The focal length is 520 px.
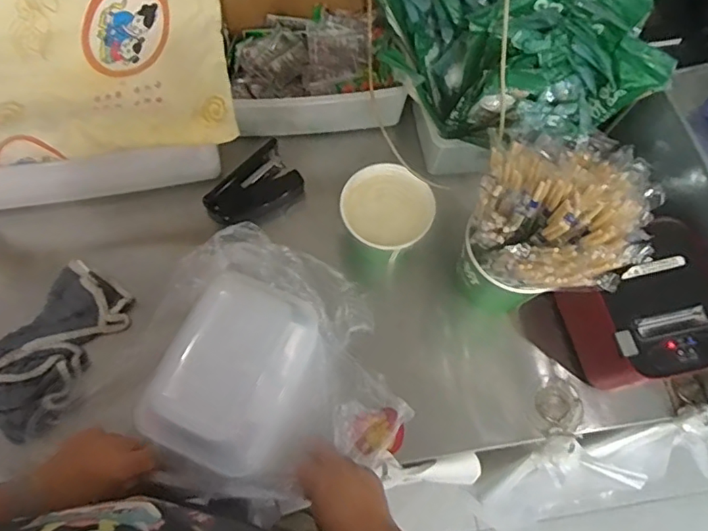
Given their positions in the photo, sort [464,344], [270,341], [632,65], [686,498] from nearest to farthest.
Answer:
[270,341], [632,65], [464,344], [686,498]

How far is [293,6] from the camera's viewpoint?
2.289 ft

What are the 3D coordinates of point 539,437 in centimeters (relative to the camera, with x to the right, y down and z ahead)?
(20.2, 18.8, 59.3)

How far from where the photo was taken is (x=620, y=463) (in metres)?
0.68

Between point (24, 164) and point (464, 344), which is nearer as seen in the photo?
point (24, 164)

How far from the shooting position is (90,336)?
59.4 centimetres

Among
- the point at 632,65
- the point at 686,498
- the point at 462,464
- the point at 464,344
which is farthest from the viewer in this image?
the point at 686,498

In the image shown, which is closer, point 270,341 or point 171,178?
point 270,341

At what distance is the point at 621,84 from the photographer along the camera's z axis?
0.52m

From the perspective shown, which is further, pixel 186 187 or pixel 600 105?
pixel 186 187

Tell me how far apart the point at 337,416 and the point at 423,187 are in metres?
0.27

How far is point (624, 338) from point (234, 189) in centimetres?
45.9

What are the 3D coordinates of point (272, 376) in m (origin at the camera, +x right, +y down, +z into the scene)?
(-0.072, 0.098, 0.460)

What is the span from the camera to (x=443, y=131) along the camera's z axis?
64.3cm

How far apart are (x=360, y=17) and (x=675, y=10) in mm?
390

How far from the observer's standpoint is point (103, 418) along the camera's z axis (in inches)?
20.76

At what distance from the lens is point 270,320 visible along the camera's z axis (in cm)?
44.3

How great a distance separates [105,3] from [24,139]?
0.664 feet

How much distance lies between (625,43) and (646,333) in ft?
0.91

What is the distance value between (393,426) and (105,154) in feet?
1.41

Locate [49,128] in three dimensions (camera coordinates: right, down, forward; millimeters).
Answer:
(-315, -142, 520)

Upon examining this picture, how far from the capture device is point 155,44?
58.9 centimetres

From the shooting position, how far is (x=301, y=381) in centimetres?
50.6
